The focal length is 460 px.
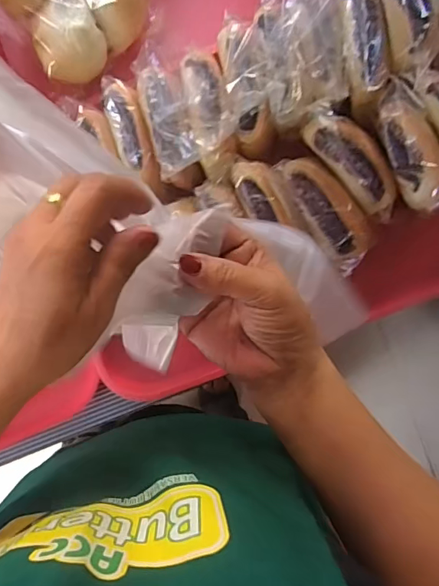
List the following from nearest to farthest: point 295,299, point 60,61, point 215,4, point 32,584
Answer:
point 32,584 < point 295,299 < point 60,61 < point 215,4

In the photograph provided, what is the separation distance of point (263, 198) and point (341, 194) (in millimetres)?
70

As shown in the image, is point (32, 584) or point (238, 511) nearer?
point (32, 584)

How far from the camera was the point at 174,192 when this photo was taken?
47.5cm

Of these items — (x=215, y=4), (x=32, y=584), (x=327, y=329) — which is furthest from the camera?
(x=215, y=4)

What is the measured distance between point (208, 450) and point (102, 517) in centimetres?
9.8

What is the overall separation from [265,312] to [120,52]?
33.2 cm

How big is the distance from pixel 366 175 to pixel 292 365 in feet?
0.768

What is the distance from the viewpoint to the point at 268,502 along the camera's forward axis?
27.4 centimetres

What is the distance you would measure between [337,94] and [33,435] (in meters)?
0.422

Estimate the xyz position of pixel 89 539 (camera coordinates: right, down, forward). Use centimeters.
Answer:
(-6.9, 13.4, 22.3)

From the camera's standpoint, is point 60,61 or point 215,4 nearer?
point 60,61

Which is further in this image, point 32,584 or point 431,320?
point 431,320

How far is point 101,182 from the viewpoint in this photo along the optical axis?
0.245m

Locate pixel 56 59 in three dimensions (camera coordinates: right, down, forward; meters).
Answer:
(-0.155, -0.210, 0.452)

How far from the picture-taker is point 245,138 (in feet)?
1.570

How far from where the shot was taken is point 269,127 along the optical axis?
481mm

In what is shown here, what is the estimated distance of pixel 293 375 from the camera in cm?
31.1

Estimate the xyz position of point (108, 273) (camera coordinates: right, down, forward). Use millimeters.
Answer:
(-61, -8, 248)

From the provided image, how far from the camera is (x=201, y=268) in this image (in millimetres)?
285

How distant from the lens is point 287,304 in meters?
0.300

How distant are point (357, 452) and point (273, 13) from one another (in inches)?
14.40

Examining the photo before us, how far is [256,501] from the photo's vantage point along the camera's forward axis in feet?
0.893
